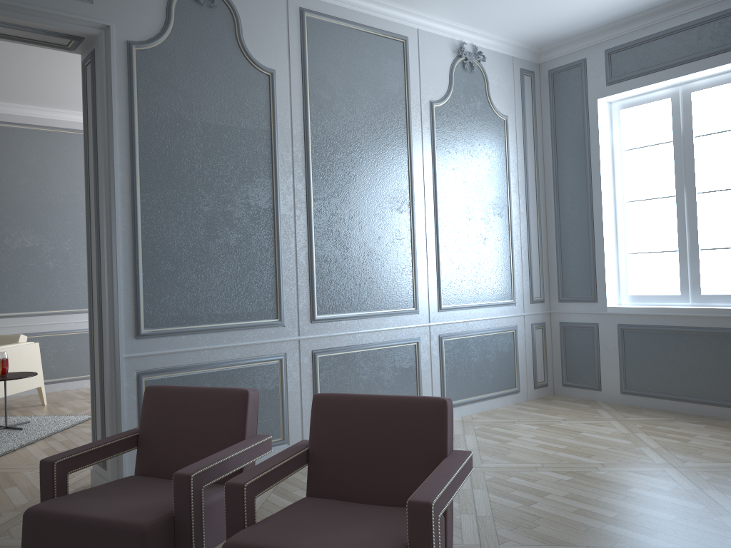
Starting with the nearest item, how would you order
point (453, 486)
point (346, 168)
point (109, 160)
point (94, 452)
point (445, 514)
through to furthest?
1. point (453, 486)
2. point (445, 514)
3. point (94, 452)
4. point (109, 160)
5. point (346, 168)

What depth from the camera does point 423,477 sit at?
6.02ft

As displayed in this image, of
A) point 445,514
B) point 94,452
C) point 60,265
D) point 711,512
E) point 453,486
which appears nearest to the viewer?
point 453,486

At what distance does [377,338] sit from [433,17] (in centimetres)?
220

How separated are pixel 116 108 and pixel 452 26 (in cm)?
246

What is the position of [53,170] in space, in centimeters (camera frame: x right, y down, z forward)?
(-305, -91, 620)

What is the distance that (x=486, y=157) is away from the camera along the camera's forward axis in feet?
15.3

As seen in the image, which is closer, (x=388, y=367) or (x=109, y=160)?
(x=109, y=160)

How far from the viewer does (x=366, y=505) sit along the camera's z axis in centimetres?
185

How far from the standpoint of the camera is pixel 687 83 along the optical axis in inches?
172

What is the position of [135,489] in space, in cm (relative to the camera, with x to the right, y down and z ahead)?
(-74, 72, 202)

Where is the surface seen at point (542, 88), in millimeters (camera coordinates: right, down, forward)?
(1425, -1405, 5085)

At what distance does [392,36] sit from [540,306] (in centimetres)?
235

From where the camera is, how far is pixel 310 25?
12.3 feet

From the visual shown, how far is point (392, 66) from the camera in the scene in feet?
13.5

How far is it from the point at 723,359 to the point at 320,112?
2981 millimetres

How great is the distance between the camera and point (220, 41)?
11.1 ft

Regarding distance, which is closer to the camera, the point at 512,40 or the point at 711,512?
the point at 711,512

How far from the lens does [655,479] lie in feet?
9.67

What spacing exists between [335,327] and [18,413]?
3.06 meters

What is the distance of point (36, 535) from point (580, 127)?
14.3ft

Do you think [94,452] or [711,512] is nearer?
[94,452]

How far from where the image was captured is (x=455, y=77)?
4494 mm
